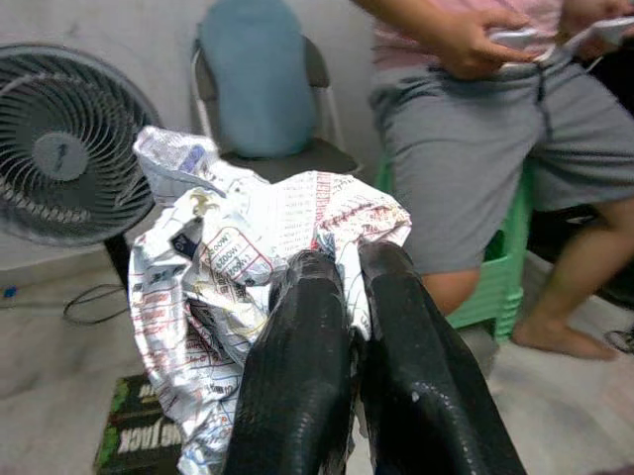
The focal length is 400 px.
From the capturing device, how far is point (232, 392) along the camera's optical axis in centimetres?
9.4

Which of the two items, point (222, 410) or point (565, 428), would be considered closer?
point (222, 410)

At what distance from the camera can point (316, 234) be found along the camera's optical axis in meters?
0.099

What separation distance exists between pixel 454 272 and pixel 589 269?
43.6cm

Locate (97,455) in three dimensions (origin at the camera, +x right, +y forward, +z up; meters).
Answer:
(-0.403, 0.743, -0.406)

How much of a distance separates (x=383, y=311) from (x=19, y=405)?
1229 mm

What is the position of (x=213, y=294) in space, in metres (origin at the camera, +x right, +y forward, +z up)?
(-0.024, 0.095, -0.014)

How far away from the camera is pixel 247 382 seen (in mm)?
61

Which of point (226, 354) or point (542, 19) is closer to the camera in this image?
point (226, 354)

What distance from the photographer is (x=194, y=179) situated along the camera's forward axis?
0.363 feet

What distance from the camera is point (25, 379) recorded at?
1.036 meters

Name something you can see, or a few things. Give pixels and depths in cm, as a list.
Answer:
- crumpled printed wrapper (229, 258): 9.6 cm

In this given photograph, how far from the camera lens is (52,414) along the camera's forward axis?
3.115ft

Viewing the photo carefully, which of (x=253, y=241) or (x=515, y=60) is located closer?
(x=253, y=241)

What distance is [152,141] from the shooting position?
0.118m

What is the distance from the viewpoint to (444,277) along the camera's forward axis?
585mm

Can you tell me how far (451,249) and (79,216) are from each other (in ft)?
1.729

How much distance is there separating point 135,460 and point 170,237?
814 mm
